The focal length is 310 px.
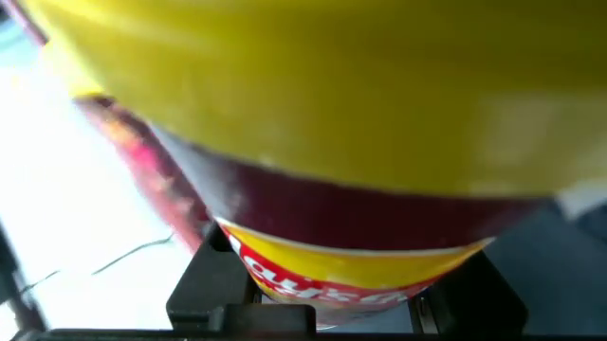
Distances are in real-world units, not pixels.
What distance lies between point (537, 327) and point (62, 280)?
603mm

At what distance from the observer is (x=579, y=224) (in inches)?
12.66

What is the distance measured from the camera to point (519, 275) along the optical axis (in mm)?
307

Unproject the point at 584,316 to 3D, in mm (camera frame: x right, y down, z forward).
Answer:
(263, 133, 285)

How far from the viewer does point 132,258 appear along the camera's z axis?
18.82 inches

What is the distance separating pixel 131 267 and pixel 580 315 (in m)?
0.551

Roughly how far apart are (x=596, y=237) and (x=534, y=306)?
0.103 meters

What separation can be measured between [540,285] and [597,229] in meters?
0.087

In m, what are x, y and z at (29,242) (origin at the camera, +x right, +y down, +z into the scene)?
(-0.431, 0.111, 0.493)

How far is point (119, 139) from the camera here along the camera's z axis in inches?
16.37

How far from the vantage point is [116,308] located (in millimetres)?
450

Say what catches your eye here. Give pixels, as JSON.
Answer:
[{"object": "maroon can", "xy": [313, 203]}]

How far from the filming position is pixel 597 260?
311mm

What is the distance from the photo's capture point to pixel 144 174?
0.388m

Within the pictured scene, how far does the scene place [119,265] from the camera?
1.586 feet
